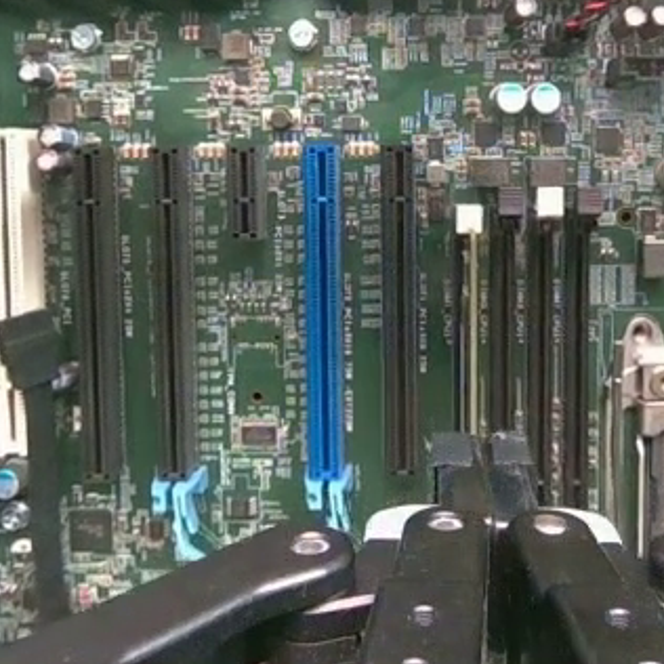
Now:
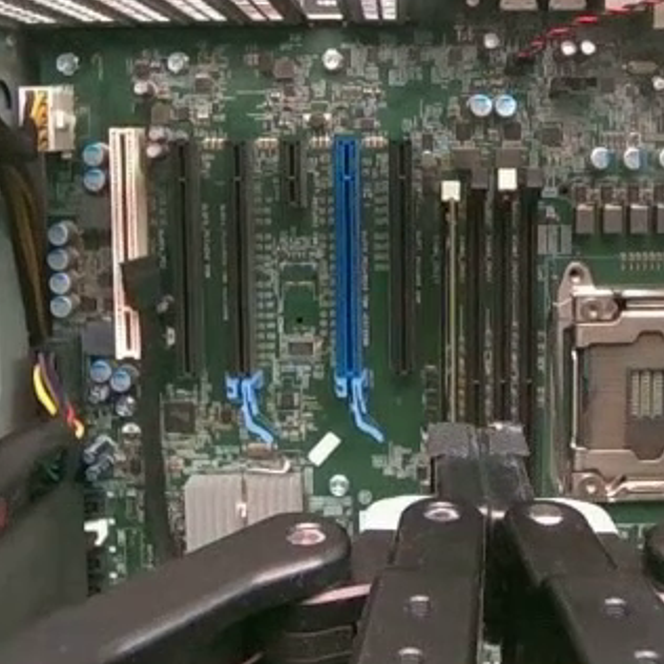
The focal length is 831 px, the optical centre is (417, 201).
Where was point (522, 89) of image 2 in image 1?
[567, 75]
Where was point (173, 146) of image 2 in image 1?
[78, 154]
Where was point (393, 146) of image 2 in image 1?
[388, 154]
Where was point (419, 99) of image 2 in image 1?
[423, 89]
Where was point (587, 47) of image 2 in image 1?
[661, 14]
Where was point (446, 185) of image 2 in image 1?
[462, 211]
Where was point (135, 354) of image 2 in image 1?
[21, 448]
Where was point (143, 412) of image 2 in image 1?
[37, 527]
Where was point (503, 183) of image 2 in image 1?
[543, 208]
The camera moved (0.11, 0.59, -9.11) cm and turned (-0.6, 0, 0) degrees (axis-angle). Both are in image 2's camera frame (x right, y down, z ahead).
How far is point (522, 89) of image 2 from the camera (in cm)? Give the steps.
Same point in image 1: (567, 75)
Lens distortion: small
Without the rotation = (567, 75) rotated by (0.6, 0, 0) degrees = (567, 66)
Parallax in x = 567 - 522 = 45 px
Pixels from centre = 567 - 417 = 150 px
Depth = (focal length * move right - pixels from centre * move ahead) / parallax = (831 * 0.11 - 150 * (-9.11)) / 45 = (91.41 - (-1366.5)) / 45 = 1457.91 / 45 = 32.4 cm
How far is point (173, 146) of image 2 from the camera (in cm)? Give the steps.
Same point in image 1: (78, 154)
Lens distortion: small
Without the rotation = (78, 154) rotated by (0.6, 0, 0) degrees = (78, 145)
Parallax in x = 78 - 173 = -95 px
Pixels from centre = 78 - 417 = -339 px
Depth = (focal length * move right - pixels from centre * move ahead) / parallax = (831 * 0.11 - (-339) * (-9.11)) / (-95) = (91.41 - 3088.29) / (-95) = -2996.88 / (-95) = 31.5 cm
